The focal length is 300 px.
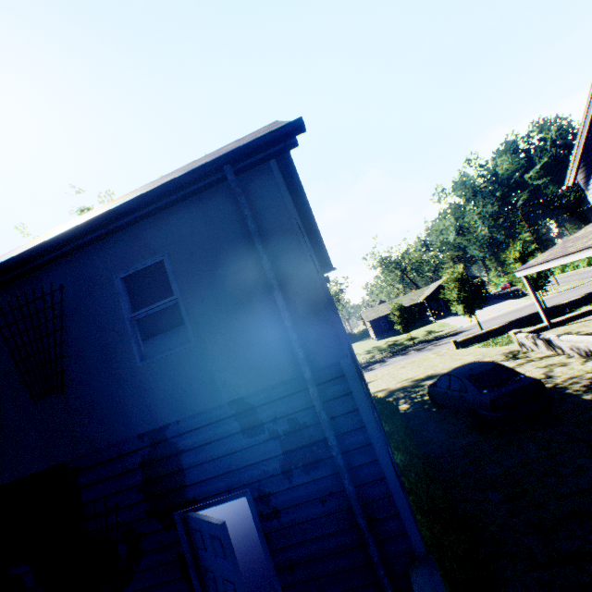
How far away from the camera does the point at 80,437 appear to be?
188 inches

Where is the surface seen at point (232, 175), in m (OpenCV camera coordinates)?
(-0.94, -1.80, 4.41)

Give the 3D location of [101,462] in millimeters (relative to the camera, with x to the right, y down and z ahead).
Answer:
(-3066, 2614, 4660)

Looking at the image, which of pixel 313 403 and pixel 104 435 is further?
pixel 104 435

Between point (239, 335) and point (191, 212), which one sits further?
point (191, 212)

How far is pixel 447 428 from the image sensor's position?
10.1 meters

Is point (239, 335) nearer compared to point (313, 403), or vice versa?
point (313, 403)

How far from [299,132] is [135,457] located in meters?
5.49

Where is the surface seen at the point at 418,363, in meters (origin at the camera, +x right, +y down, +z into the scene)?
(10.89, 6.04, 26.30)

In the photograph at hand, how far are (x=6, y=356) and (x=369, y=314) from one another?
58.7 m

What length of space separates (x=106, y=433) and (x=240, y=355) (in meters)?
2.54

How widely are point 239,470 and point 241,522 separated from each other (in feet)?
17.4

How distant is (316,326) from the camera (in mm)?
4297

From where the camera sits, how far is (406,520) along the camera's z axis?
383 centimetres

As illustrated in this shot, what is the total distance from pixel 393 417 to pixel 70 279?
10.8 m

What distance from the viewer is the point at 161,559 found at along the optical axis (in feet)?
14.2

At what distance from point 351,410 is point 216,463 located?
6.99 ft

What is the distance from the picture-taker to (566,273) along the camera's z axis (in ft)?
183

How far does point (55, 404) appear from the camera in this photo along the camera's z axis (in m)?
4.91

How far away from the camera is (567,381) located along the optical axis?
10.1 metres

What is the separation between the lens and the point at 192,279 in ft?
15.4

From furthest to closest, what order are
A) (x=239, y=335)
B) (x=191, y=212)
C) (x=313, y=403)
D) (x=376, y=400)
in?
1. (x=376, y=400)
2. (x=191, y=212)
3. (x=239, y=335)
4. (x=313, y=403)

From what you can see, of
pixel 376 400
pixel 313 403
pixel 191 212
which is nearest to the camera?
pixel 313 403
